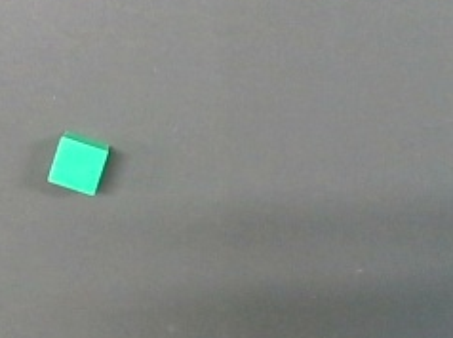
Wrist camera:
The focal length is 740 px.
the green cube at x=80, y=158 depth from viewpoint	0.558 meters
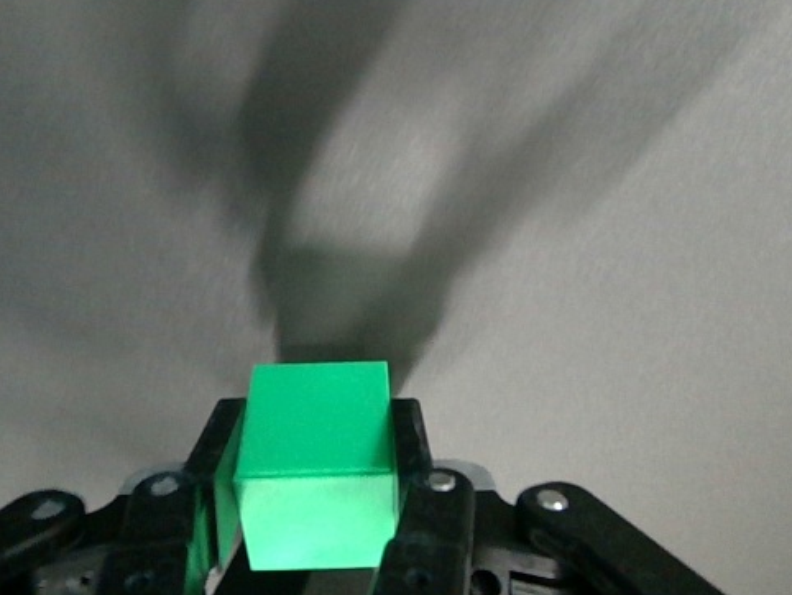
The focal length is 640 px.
the green cube at x=316, y=485 depth from viewpoint	0.132 meters
